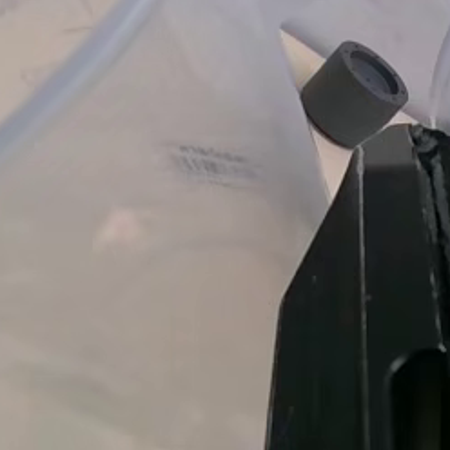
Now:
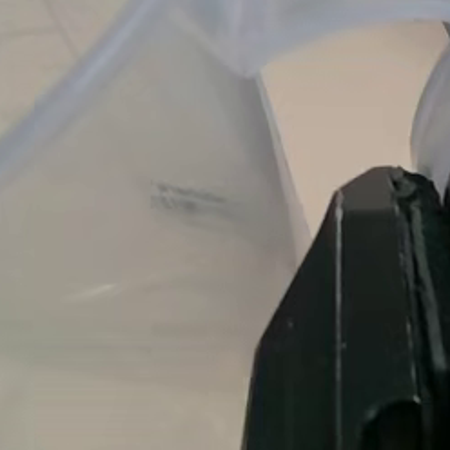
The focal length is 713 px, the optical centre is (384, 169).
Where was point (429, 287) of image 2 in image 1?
on the gripper
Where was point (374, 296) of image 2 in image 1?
on the gripper
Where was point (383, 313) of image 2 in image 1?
on the gripper
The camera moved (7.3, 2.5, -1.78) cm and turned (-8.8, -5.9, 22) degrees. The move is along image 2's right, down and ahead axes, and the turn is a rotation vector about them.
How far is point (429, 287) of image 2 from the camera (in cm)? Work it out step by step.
In image 1: it moves with the camera, so can't triangulate
Depth ≈ 6.6 cm
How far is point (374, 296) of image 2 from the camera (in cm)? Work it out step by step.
In image 1: it moves with the camera, so can't triangulate
Depth ≈ 6.3 cm
